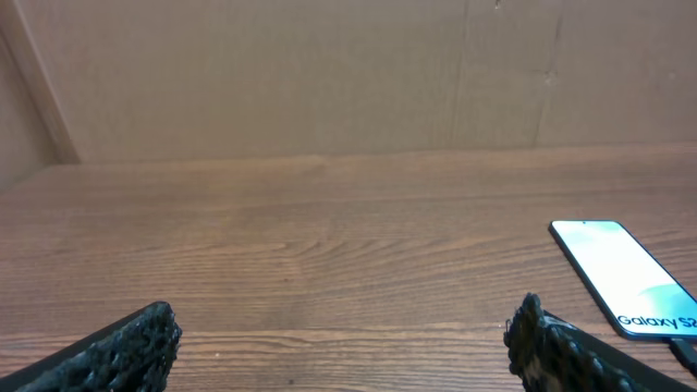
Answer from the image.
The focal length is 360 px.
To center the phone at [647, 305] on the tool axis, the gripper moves 25.1 centimetres right and 14.0 centimetres down.
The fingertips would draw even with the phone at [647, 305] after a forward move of 15.5 centimetres.
